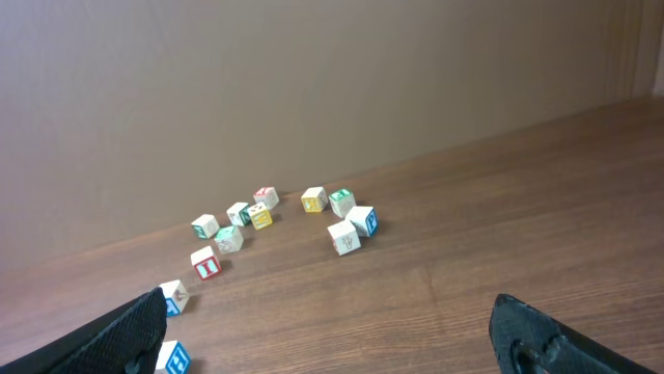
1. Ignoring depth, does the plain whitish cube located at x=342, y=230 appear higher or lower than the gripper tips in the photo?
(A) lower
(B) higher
(B) higher
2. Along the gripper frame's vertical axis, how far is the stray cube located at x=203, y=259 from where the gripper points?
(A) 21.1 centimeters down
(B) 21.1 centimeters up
(A) 21.1 centimeters down
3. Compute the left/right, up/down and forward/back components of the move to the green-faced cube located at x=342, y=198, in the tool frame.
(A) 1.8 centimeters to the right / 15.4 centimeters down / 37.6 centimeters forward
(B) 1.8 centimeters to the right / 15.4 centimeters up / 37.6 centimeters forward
(A) 1.8 centimeters to the right / 15.4 centimeters down / 37.6 centimeters forward
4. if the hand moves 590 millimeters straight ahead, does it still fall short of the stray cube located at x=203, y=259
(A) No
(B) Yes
(A) No
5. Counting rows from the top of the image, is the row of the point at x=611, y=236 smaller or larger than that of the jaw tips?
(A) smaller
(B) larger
(A) smaller
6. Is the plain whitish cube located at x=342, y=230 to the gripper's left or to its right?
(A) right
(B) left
(A) right
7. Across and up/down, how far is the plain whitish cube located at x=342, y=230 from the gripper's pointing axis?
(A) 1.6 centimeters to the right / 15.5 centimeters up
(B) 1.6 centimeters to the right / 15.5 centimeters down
(B) 1.6 centimeters to the right / 15.5 centimeters down
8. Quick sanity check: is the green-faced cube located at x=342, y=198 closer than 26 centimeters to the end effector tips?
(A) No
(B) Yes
(A) No
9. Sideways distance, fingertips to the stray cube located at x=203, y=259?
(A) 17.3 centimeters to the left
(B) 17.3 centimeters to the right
(A) 17.3 centimeters to the left
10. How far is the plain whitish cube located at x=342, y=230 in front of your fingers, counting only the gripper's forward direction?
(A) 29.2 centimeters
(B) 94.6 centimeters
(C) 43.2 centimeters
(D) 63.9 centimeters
(A) 29.2 centimeters
